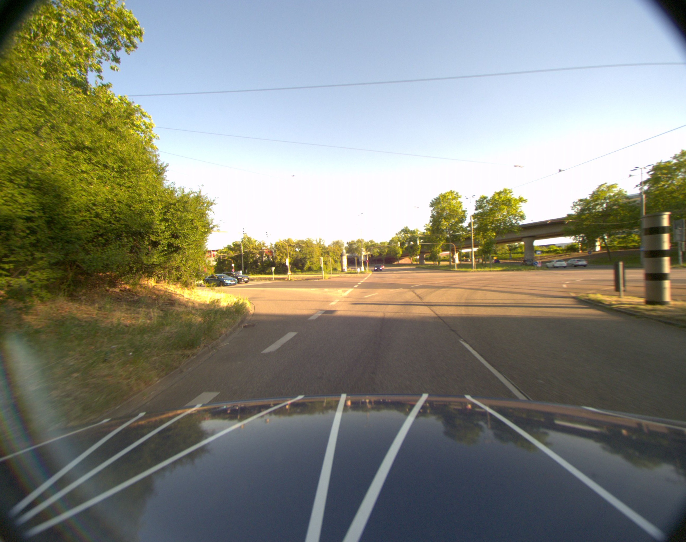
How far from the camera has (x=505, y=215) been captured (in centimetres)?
4909

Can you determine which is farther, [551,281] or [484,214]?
[484,214]

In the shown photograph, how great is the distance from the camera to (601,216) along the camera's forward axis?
52.8 metres

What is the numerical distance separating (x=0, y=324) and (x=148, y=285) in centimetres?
649

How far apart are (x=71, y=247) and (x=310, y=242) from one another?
7347 centimetres

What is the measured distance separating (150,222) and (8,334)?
370 cm

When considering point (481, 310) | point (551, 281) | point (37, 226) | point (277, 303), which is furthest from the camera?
point (551, 281)

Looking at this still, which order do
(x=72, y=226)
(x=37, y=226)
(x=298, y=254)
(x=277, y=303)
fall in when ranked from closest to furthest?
(x=37, y=226), (x=72, y=226), (x=277, y=303), (x=298, y=254)

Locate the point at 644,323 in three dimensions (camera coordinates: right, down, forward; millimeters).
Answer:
(6778, 1129, 5436)

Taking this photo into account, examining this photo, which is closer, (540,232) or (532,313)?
(532,313)

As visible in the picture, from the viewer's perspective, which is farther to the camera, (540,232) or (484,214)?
(540,232)

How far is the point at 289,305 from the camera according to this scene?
38.1 feet

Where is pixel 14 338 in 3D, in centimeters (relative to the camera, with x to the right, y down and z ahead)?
(-570, 113, 417)

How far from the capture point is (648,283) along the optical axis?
6394 mm

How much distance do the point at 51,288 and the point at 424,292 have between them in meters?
13.6

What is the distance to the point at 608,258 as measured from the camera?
53.6 meters

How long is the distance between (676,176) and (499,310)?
57.3m

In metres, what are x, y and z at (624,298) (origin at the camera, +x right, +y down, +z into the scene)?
(8.97, 0.81, 7.69)

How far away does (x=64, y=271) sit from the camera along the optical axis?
5.90 metres

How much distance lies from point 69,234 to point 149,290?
5.66 m

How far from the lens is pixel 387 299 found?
1135 cm

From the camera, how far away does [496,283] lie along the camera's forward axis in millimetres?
16120

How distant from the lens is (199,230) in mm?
10144
